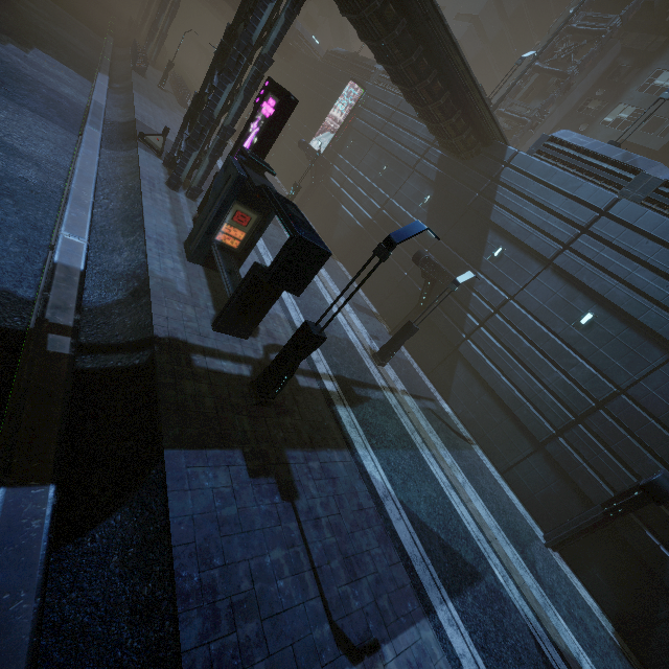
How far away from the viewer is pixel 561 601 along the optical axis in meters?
10.8

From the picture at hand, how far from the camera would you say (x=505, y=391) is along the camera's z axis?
15828mm

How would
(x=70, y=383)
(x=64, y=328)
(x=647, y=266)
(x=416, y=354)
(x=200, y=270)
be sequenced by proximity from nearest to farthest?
(x=70, y=383)
(x=64, y=328)
(x=200, y=270)
(x=647, y=266)
(x=416, y=354)

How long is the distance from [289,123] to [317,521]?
42291 mm

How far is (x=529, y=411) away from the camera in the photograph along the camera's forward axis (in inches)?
589

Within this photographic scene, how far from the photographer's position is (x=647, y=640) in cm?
1119

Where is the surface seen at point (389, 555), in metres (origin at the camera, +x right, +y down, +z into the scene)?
(1.23, 4.96, 7.51)

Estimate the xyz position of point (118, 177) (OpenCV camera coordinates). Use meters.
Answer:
(-9.19, -6.69, 14.23)

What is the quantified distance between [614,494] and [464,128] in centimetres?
1842

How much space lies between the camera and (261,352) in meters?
10.1

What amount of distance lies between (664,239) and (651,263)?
3.35ft

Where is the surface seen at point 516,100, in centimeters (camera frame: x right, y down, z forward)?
(1754, -2246, 3216)

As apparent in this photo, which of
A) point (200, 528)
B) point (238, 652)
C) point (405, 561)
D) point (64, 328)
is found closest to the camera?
point (238, 652)

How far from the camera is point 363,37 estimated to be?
15.3m

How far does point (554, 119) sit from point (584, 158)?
20.4 m

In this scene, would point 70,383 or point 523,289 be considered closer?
point 70,383

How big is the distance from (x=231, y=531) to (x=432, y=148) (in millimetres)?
24589

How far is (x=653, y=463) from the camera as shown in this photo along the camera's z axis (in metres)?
11.9

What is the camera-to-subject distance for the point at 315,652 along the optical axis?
513 centimetres

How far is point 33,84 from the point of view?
54.1 ft

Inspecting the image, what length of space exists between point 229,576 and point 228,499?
121 centimetres

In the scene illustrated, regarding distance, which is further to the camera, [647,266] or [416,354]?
[416,354]

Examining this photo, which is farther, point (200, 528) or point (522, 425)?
point (522, 425)
